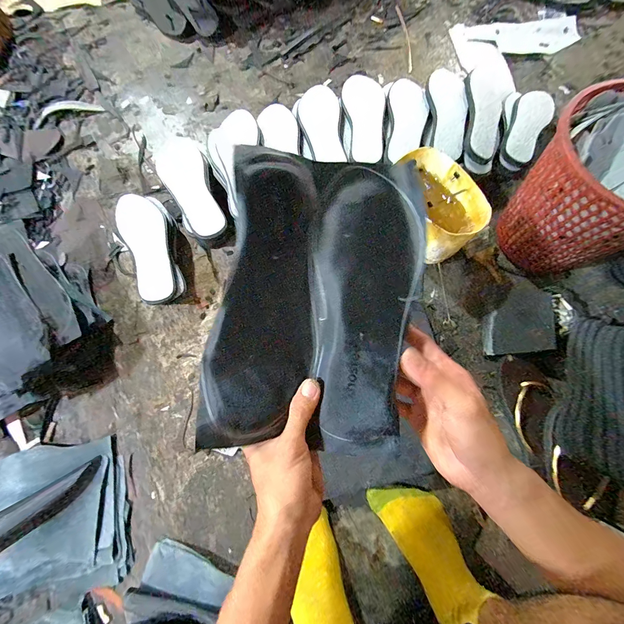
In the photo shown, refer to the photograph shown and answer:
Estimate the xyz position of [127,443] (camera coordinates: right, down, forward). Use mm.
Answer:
(-349, 249, 542)

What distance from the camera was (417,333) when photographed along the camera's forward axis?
0.291m

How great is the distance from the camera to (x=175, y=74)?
781 mm

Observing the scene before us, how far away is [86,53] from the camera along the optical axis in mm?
802

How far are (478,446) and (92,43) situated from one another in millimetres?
1289

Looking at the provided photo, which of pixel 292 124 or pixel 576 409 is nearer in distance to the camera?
pixel 576 409

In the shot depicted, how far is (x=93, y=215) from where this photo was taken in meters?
0.659

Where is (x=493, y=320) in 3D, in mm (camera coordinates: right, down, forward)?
(363, 17, 573)

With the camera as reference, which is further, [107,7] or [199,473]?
[107,7]

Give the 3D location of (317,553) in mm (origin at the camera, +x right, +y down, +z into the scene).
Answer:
(9, 359, 426)

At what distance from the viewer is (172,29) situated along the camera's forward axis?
809 mm

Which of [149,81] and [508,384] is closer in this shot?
[508,384]

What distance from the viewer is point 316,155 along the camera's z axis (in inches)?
24.36

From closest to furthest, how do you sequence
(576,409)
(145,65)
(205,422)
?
(205,422), (576,409), (145,65)

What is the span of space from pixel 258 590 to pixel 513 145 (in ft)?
2.787

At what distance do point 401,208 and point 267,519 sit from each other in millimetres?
294

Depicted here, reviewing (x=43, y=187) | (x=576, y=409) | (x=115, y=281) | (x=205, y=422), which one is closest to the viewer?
(x=205, y=422)

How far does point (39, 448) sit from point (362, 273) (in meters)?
0.741

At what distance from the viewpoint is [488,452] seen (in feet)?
0.746

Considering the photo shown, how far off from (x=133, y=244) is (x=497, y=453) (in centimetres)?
65.5

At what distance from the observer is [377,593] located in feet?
1.512

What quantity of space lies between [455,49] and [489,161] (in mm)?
447

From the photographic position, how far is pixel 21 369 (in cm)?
46.4
